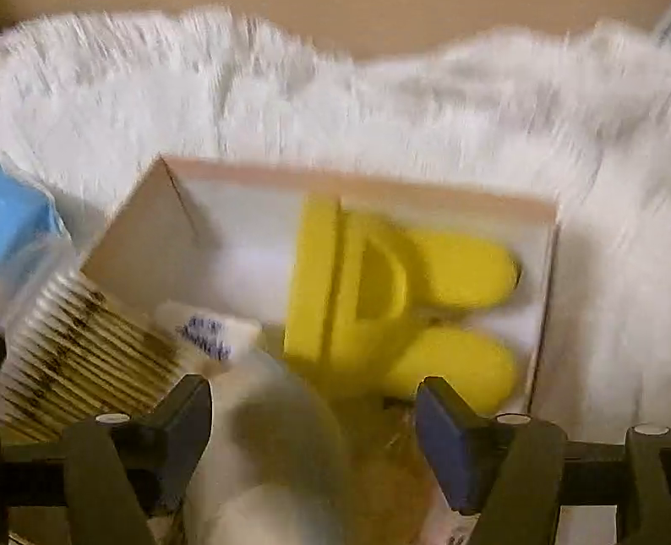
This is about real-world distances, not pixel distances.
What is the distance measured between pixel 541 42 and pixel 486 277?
5.58 inches

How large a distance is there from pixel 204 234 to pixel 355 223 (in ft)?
0.41

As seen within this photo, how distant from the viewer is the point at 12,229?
34.0 centimetres

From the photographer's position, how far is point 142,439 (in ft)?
0.31

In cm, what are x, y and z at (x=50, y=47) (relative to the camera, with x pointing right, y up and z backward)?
(-19.3, 15.1, -37.6)

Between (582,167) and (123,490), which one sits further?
(582,167)

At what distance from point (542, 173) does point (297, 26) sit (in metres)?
0.17

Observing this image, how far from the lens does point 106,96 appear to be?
379 mm

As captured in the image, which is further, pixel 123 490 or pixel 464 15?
pixel 464 15

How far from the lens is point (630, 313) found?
11.41 inches

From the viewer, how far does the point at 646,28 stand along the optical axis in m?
0.31

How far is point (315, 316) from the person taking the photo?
0.24 meters

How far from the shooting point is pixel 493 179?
33.2cm

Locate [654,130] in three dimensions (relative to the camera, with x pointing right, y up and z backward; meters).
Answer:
(0.167, 0.073, -0.293)

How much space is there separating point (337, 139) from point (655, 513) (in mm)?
311

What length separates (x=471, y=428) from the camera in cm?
9.9

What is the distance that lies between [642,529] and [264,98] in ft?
1.13

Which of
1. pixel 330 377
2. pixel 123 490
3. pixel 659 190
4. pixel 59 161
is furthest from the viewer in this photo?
pixel 59 161

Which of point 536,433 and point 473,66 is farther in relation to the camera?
point 473,66

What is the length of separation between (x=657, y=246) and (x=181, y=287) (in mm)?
257

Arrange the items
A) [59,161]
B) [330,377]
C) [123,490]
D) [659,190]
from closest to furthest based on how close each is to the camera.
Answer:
[123,490], [330,377], [659,190], [59,161]

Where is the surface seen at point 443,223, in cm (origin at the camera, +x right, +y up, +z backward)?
(5.0, 2.2, -28.7)

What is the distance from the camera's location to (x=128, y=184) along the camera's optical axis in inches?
14.73
